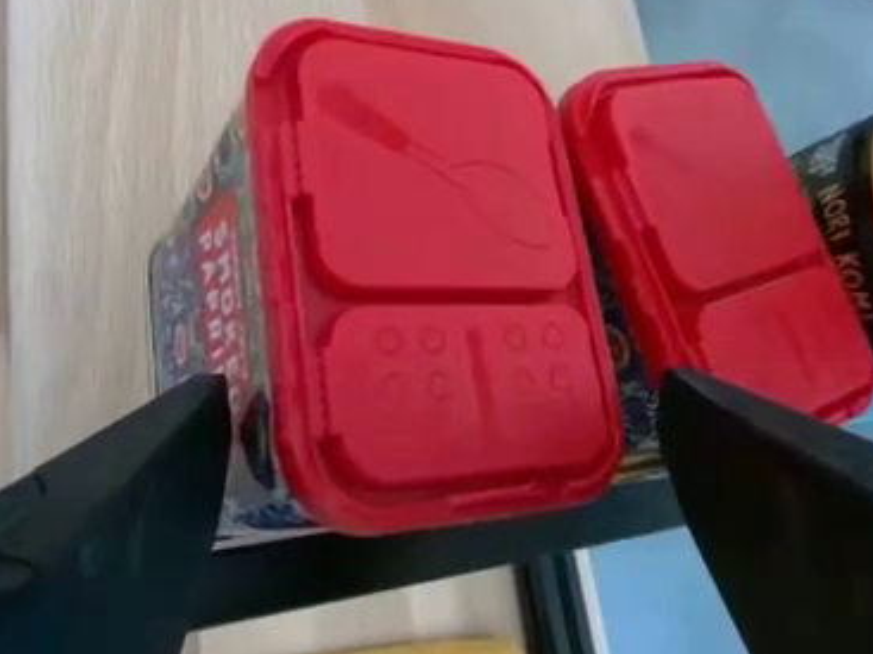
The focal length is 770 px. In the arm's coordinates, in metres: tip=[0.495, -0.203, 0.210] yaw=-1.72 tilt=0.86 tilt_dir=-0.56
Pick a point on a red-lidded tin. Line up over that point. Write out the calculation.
Red-lidded tin: at (422, 307)
Spot straight below the gripper: (445, 409)
Offset right in the image: about -0.012 m
Offset up in the image: about 0.007 m
Image right, in the arm's axes = (cos(yaw), sin(yaw)) = (cos(-1.72), sin(-1.72)) = (-0.149, -0.989)
Image up, in the arm's axes = (-sin(yaw), cos(yaw)) = (0.989, -0.149)
Move = offset right * image right + offset up * image up = -0.012 * (-0.149, -0.989) + 0.007 * (0.989, -0.149) = (0.009, 0.011) m
New position = tip + move = (0.495, -0.203) + (0.009, 0.011) = (0.504, -0.192) m
Length of the move = sqrt(0.009^2 + 0.011^2) = 0.014 m
Lined up before the move (within 0.02 m)? 0.014 < 0.02, so yes
